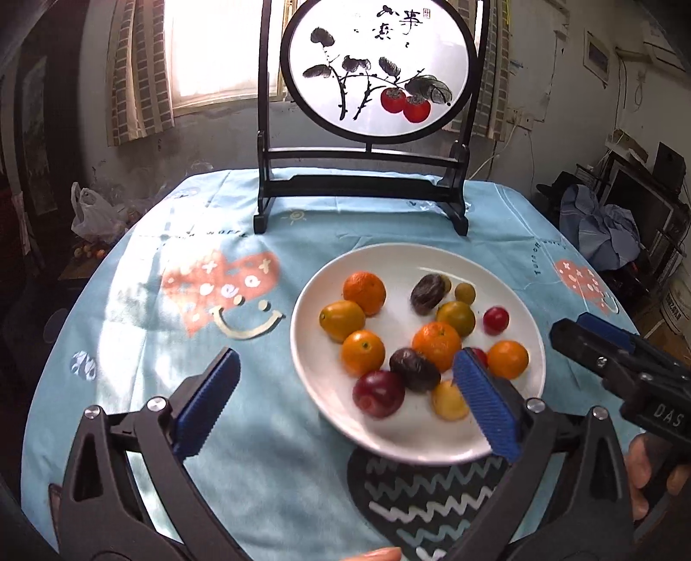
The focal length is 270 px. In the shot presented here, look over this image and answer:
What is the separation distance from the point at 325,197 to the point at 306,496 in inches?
18.37

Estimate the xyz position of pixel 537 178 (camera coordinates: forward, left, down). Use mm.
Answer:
(1041, -993, -495)

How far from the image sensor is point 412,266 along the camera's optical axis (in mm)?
324

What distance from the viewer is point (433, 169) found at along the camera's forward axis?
1.038 m

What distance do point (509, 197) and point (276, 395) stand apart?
2.210ft

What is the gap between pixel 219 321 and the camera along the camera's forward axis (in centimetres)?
25.4

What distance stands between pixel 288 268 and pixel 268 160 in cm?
19.8

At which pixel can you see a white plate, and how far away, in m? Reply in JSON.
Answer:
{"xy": [305, 345], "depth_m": 0.222}

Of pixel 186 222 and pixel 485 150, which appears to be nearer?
pixel 186 222

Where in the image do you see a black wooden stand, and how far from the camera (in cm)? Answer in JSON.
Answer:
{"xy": [363, 190], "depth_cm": 44.4}

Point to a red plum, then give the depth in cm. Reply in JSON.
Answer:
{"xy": [379, 394], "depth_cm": 17.6}

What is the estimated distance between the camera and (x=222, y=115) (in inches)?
32.88

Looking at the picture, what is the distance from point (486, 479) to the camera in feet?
0.489

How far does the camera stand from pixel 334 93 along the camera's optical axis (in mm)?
348

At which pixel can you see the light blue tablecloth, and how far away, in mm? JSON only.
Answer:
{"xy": [151, 389], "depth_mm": 182}

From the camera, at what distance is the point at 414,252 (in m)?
0.328

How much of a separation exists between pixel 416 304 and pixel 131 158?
1.342m

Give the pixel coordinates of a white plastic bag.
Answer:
(93,212)

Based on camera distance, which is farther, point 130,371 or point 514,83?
point 514,83

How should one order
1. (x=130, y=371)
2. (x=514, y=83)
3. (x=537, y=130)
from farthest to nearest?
(x=537, y=130), (x=514, y=83), (x=130, y=371)

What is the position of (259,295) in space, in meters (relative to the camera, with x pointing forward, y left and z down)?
(0.292, 0.098, 0.025)

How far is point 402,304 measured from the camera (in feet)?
0.958
